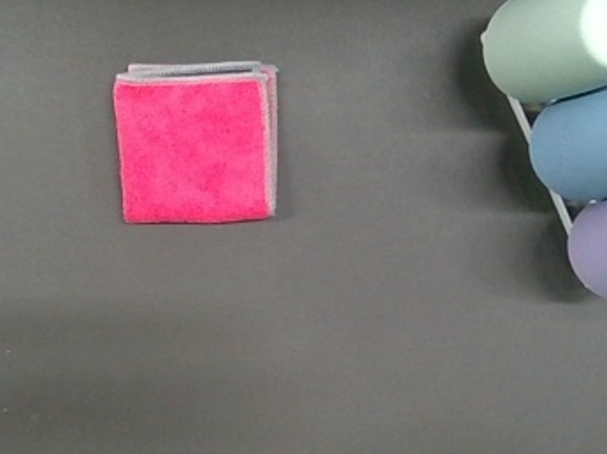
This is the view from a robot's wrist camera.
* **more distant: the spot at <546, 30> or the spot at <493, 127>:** the spot at <493, 127>
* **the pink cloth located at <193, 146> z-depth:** 522 mm
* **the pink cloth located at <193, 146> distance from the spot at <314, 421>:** 250 mm
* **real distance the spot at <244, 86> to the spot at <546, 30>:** 213 mm
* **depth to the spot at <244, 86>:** 518 mm
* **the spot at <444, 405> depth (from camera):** 576 mm
